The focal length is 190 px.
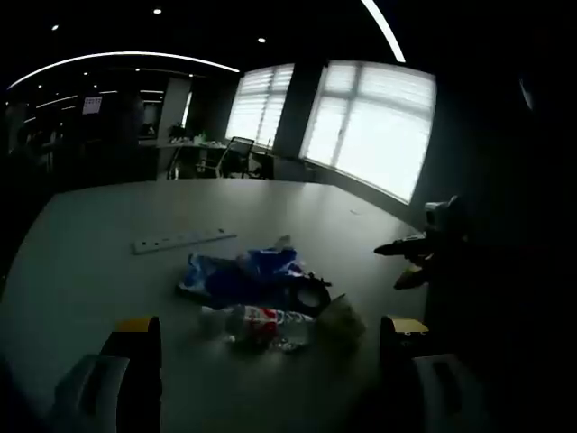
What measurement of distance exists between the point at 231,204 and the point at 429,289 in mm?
816

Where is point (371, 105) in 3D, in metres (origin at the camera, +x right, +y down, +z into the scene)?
(1.226, -1.635, 1.897)

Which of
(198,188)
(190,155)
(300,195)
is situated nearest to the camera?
(198,188)

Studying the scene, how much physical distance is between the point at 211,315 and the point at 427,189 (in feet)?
7.42

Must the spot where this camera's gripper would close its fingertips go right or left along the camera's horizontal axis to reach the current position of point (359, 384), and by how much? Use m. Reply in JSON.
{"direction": "right", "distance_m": 0.134}

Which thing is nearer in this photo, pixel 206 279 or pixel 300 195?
pixel 206 279

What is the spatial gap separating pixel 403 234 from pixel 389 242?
272 millimetres

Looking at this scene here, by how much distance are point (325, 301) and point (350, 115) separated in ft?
8.67

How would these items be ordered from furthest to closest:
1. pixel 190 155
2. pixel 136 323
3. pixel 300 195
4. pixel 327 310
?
pixel 190 155 → pixel 300 195 → pixel 327 310 → pixel 136 323

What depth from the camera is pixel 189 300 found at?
0.31 m

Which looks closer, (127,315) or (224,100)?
(127,315)

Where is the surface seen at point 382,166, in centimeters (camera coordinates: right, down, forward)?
(127.7, -77.5, 200.5)

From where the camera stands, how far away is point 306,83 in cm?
247.5

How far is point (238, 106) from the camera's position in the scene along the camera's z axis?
3.90 m

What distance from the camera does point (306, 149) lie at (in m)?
2.86

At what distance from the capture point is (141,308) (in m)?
0.25

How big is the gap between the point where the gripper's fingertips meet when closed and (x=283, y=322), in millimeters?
174

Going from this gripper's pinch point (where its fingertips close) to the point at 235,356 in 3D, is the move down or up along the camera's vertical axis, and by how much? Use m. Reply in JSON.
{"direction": "down", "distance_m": 0.141}

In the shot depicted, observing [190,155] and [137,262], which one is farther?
[190,155]

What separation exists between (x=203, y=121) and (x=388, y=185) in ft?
15.85

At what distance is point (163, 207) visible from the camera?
0.58 metres

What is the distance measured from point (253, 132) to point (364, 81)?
8.124 ft

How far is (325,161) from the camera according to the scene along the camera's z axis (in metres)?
2.62

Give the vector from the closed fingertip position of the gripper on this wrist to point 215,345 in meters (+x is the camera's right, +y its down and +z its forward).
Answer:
(-0.096, 0.129, 0.120)

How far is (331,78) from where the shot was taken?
2.21 m

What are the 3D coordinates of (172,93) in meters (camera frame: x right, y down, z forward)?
(-2.806, -3.605, 3.515)

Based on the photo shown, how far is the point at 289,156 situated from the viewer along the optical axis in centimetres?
303.6
